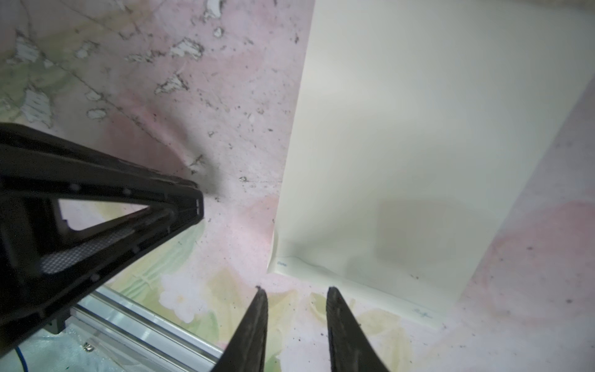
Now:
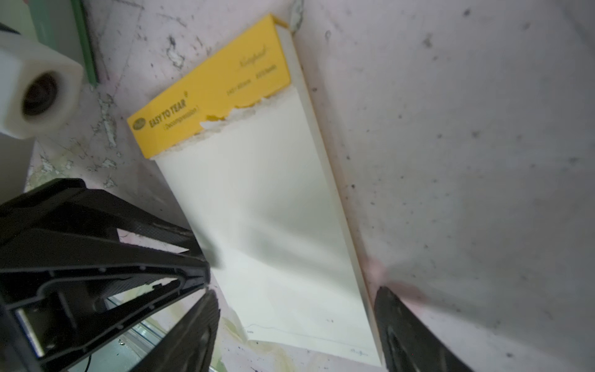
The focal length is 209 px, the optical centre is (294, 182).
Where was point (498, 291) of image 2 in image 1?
out of view
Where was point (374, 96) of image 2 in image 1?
out of view
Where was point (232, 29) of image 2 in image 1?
out of view
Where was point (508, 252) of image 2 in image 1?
out of view
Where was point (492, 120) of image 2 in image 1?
out of view
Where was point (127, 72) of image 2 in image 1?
out of view
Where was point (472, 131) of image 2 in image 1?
out of view
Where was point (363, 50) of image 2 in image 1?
out of view
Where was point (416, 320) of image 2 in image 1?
on the gripper
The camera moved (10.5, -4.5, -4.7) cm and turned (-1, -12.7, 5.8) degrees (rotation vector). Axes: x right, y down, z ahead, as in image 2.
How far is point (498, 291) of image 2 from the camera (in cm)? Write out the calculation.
In image 1: out of view, so can't triangulate
Depth: about 8.1 cm
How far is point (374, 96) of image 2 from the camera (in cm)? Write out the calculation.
In image 1: out of view, so can't triangulate
Depth: about 7.4 cm
